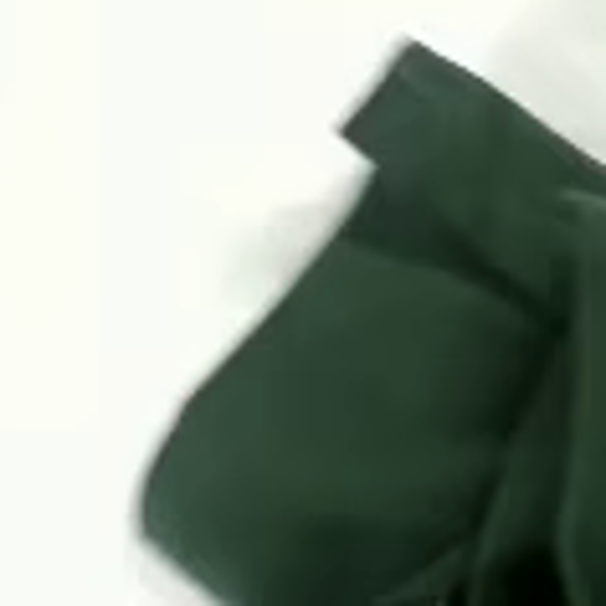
(1) What's the camera depth reading for the surface at (505, 213)?
Solution: About 10.1 inches
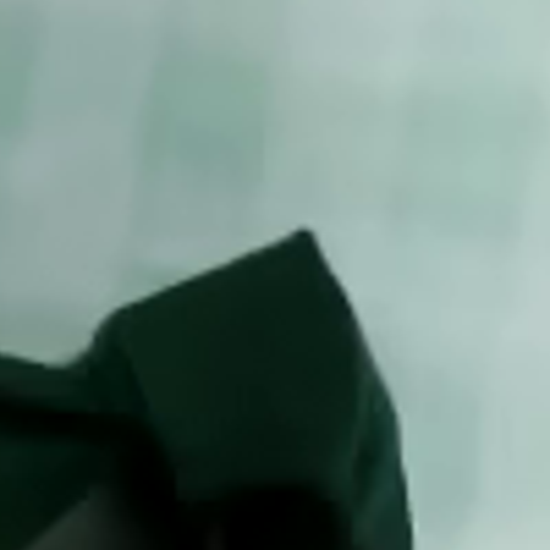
(2) What's the camera depth reading for the surface at (481, 393)?
Solution: About 15.3 inches
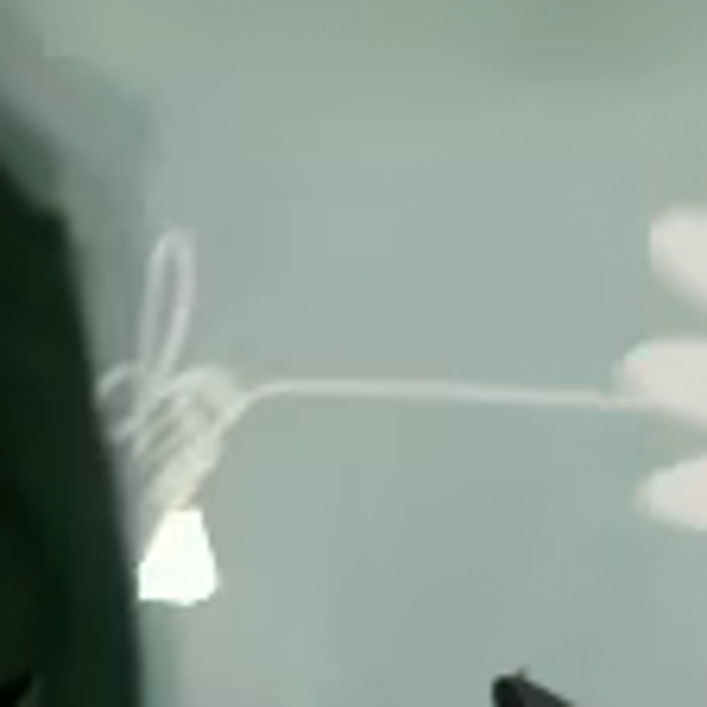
(3) What's the camera depth reading for the surface at (179, 546)?
Solution: About 11.1 inches
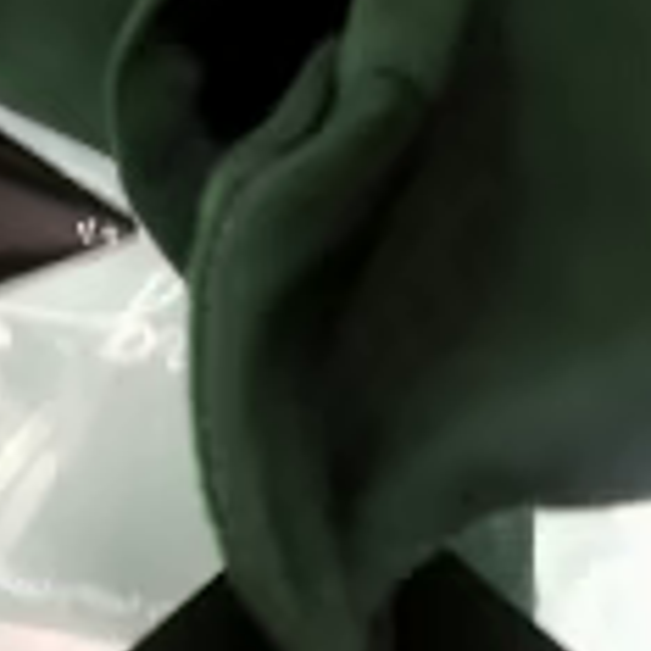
(4) What's the camera depth reading for the surface at (47, 475)?
Solution: About 19.4 inches
